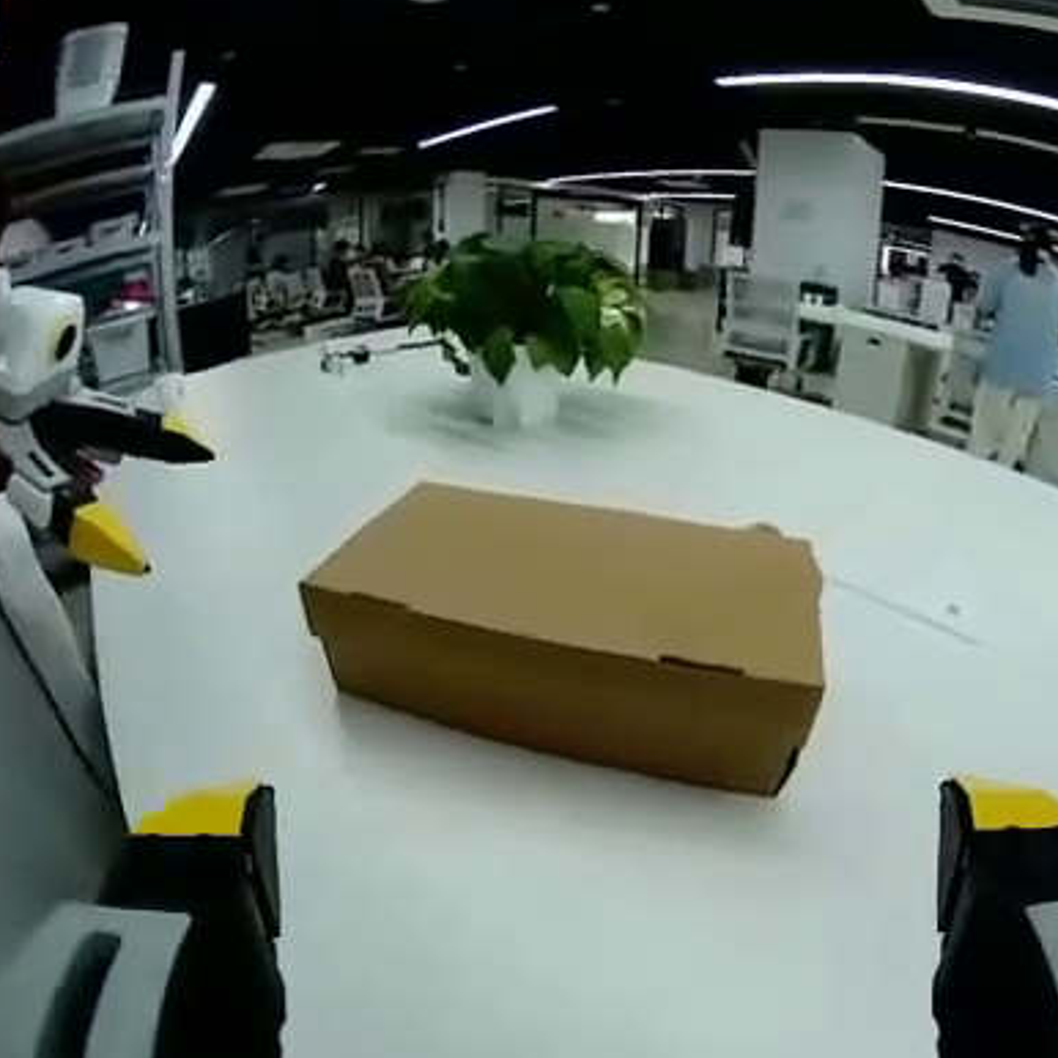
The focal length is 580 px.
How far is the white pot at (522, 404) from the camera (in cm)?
88.7
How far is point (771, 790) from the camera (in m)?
0.296
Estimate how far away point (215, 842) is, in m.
0.071
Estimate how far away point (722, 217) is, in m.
5.273
